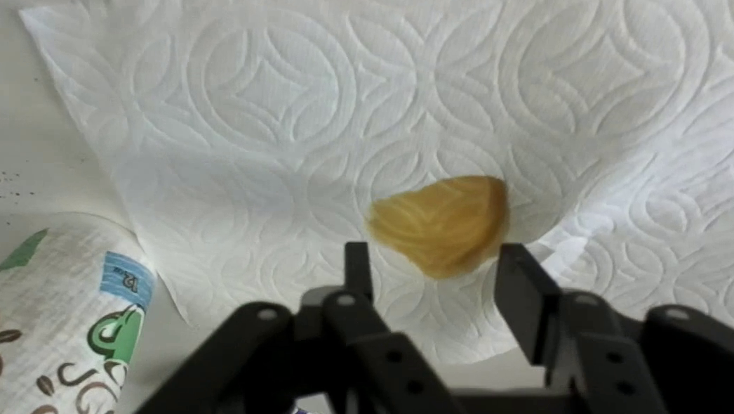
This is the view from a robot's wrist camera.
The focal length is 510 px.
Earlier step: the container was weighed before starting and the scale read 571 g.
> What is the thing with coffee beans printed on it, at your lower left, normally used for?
It is normally used for holding drinks such as coffee.
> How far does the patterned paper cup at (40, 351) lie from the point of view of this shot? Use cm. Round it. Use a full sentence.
Relative to the camera, the patterned paper cup at (40, 351) sits at a depth of 17 centimeters.
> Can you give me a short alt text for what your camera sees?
Black gripper over a stained paper towel
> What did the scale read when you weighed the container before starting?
571 g
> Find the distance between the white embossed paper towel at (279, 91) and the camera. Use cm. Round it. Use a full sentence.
The white embossed paper towel at (279, 91) lies at roughly 18 centimeters from the camera.
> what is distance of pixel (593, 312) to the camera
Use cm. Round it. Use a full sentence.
The depth of pixel (593, 312) is 12 centimeters.
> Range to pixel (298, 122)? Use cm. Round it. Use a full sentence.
The image puts pixel (298, 122) at a depth of 19 centimeters.
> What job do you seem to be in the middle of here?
Wiping up a brownish spill
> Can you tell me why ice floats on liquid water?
Ice is less dense than liquid water because its molecules spread into an open crystal structure as it freezes.
